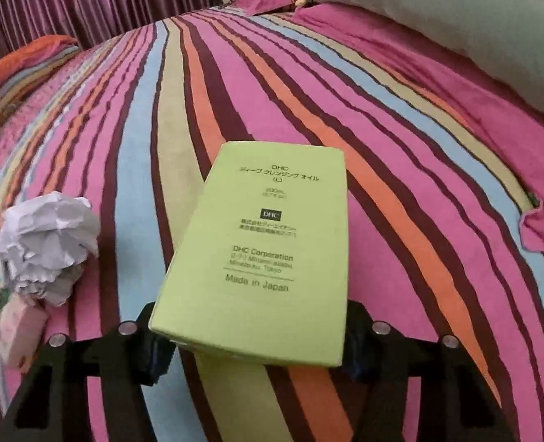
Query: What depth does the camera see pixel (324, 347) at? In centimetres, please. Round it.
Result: About 7 cm.
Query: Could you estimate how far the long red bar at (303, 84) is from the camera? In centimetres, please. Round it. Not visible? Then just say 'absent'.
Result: absent
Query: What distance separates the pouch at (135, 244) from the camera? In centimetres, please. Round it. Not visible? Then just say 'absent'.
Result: absent
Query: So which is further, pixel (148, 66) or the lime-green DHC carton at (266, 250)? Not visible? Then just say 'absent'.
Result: Pixel (148, 66).
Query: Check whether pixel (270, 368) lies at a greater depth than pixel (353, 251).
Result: No.
